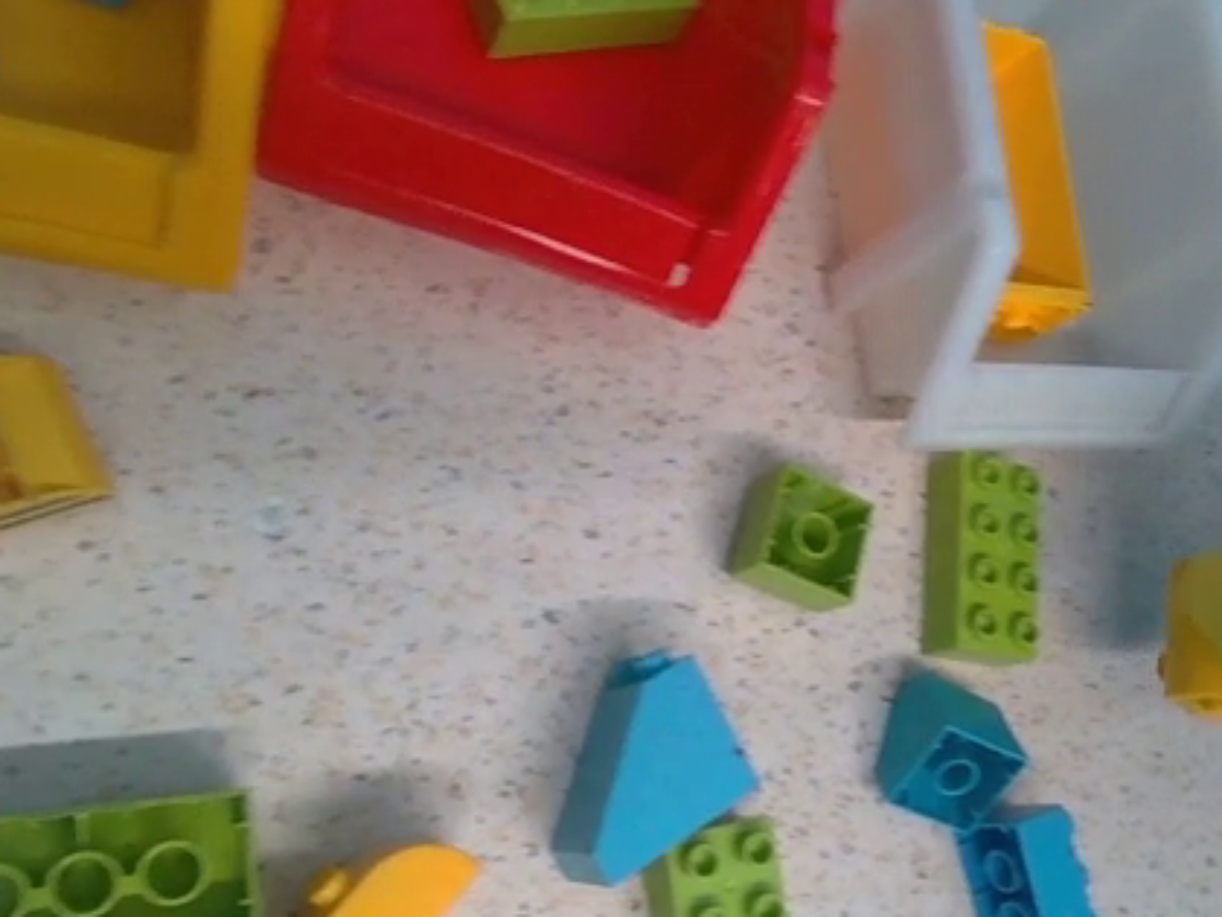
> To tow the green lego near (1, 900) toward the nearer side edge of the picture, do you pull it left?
Yes
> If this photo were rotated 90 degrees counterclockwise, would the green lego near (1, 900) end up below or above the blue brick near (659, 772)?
Below
